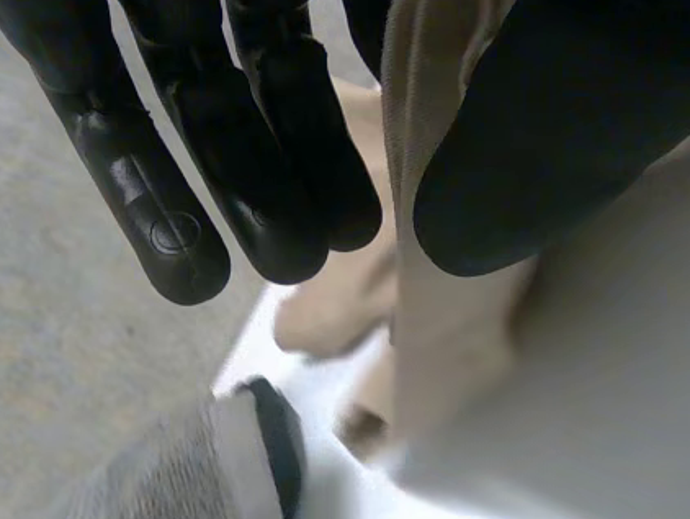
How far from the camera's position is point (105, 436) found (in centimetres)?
63.1

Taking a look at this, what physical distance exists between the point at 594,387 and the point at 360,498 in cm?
13.4

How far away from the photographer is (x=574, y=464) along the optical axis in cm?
20.1

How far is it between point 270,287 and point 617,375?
49.1 centimetres

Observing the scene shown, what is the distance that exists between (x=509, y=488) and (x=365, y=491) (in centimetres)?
9.4

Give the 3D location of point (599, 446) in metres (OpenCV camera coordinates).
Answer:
(0.080, 0.058, 0.197)

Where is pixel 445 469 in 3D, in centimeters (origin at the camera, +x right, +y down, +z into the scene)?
(4.0, 8.4, 25.3)

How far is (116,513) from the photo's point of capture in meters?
0.238

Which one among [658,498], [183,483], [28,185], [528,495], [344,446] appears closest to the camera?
[658,498]

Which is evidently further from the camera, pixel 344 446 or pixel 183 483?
pixel 344 446

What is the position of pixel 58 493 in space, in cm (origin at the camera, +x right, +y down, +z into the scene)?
(-28.0, 22.8, 61.8)

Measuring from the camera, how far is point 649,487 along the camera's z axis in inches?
6.90

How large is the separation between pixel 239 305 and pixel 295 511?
0.352 m

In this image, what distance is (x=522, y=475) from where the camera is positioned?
0.714ft

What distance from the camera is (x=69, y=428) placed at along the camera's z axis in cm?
62.0

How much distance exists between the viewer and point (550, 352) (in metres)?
0.237

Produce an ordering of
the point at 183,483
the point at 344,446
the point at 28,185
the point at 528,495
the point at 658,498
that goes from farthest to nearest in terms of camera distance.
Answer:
the point at 28,185 → the point at 344,446 → the point at 183,483 → the point at 528,495 → the point at 658,498

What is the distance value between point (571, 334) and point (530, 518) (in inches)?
2.65

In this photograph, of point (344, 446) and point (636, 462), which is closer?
point (636, 462)

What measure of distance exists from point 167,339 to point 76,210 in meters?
0.153

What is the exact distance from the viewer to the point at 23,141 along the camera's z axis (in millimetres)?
597

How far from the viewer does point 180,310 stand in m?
0.651
